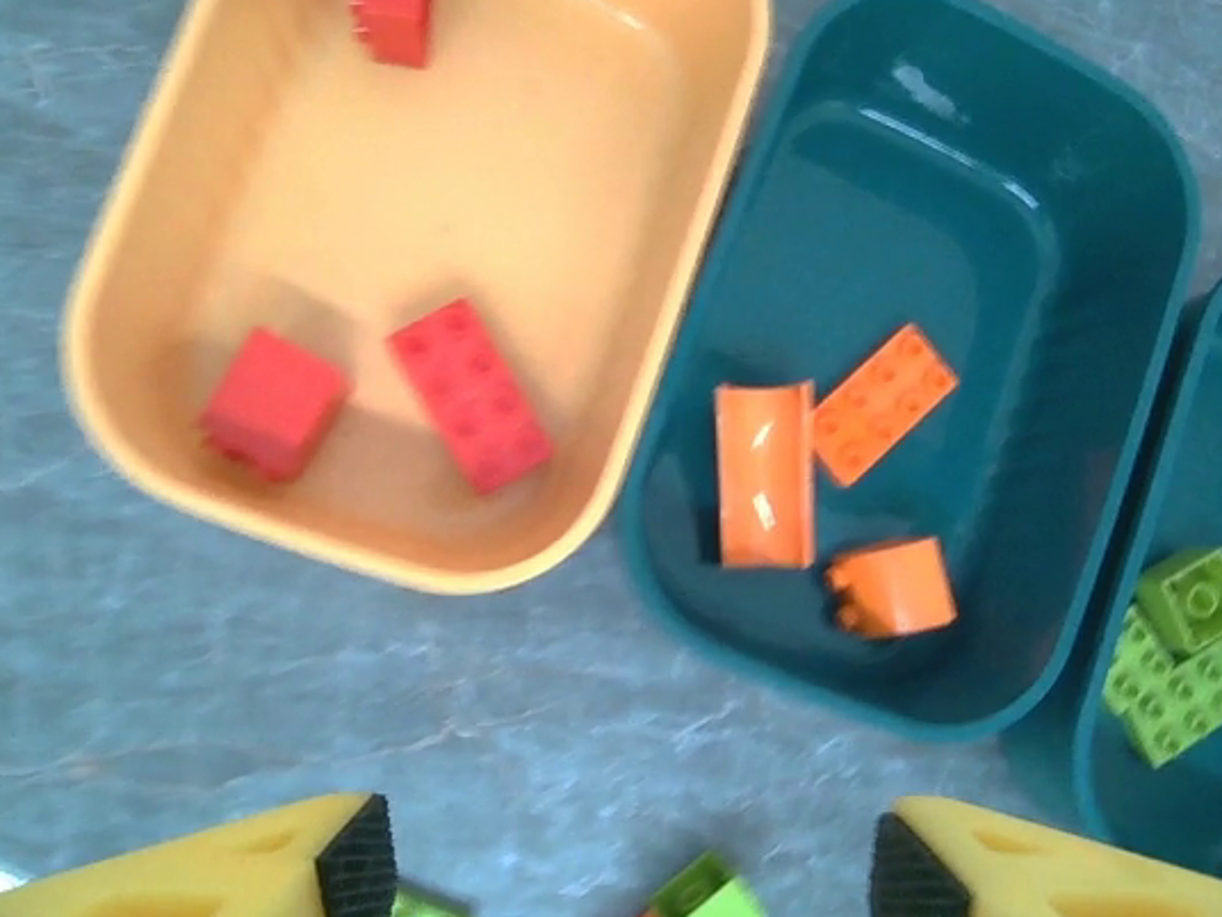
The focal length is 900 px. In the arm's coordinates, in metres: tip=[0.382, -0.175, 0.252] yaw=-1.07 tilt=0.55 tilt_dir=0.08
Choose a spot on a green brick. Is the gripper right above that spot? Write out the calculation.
Green brick: at (710, 913)
Going straight down, the gripper lands at: (480, 632)
Offset right in the image ~ 0.076 m
Offset up in the image ~ -0.097 m
Image right, in the arm's axes = (cos(yaw), sin(yaw)) = (cos(-1.07), sin(-1.07)) = (0.480, -0.877)
Image up, in the arm's axes = (-sin(yaw), cos(yaw)) = (0.877, 0.480)
Move = offset right * image right + offset up * image up = 0.076 * (0.480, -0.877) + (-0.097) * (0.877, 0.480) = (-0.049, -0.113) m
New position = tip + move = (0.382, -0.175) + (-0.049, -0.113) = (0.333, -0.288) m
Length of the move = sqrt((-0.049)**2 + (-0.113)**2) = 0.123 m
Lined up (within 0.02 m)? 0.123 >= 0.02, so no
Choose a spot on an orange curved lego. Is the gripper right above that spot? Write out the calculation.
Orange curved lego: at (764, 423)
Going straight down, the gripper lands at: (480, 632)
Offset right in the image ~ 0.099 m
Offset up in the image ~ 0.073 m
Image right, in the arm's axes = (cos(yaw), sin(yaw)) = (cos(-1.07), sin(-1.07)) = (0.480, -0.877)
Image up, in the arm's axes = (-sin(yaw), cos(yaw)) = (0.877, 0.480)
Move = offset right * image right + offset up * image up = 0.099 * (0.480, -0.877) + 0.073 * (0.877, 0.480) = (0.112, -0.052) m
New position = tip + move = (0.382, -0.175) + (0.112, -0.052) = (0.494, -0.227) m
Length of the move = sqrt(0.112**2 + (-0.052)**2) = 0.123 m
Lined up (within 0.02 m)? 0.123 >= 0.02, so no
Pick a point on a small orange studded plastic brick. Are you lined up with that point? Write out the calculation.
Small orange studded plastic brick: at (901, 379)
Going straight down, the gripper lands at: (480, 632)
Offset right in the image ~ 0.164 m
Offset up in the image ~ 0.094 m
Image right, in the arm's axes = (cos(yaw), sin(yaw)) = (cos(-1.07), sin(-1.07)) = (0.480, -0.877)
Image up, in the arm's axes = (-sin(yaw), cos(yaw)) = (0.877, 0.480)
Move = offset right * image right + offset up * image up = 0.164 * (0.480, -0.877) + 0.094 * (0.877, 0.480) = (0.161, -0.099) m
New position = tip + move = (0.382, -0.175) + (0.161, -0.099) = (0.543, -0.274) m
Length of the move = sqrt(0.161**2 + (-0.099)**2) = 0.189 m
Lined up (within 0.02 m)? 0.189 >= 0.02, so no
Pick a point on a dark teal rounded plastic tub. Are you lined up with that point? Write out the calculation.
Dark teal rounded plastic tub: at (947, 174)
Going straight down, the gripper lands at: (480, 632)
Offset right in the image ~ 0.193 m
Offset up in the image ~ 0.182 m
Image right, in the arm's axes = (cos(yaw), sin(yaw)) = (cos(-1.07), sin(-1.07)) = (0.480, -0.877)
Image up, in the arm's axes = (-sin(yaw), cos(yaw)) = (0.877, 0.480)
Move = offset right * image right + offset up * image up = 0.193 * (0.480, -0.877) + 0.182 * (0.877, 0.480) = (0.252, -0.082) m
New position = tip + move = (0.382, -0.175) + (0.252, -0.082) = (0.634, -0.257) m
Length of the move = sqrt(0.252**2 + (-0.082)**2) = 0.265 m
Lined up (within 0.02 m)? 0.265 >= 0.02, so no
